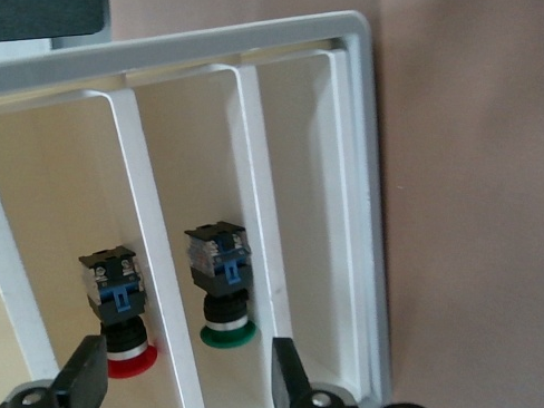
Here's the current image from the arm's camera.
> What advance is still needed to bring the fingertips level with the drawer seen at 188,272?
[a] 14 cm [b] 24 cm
[a]
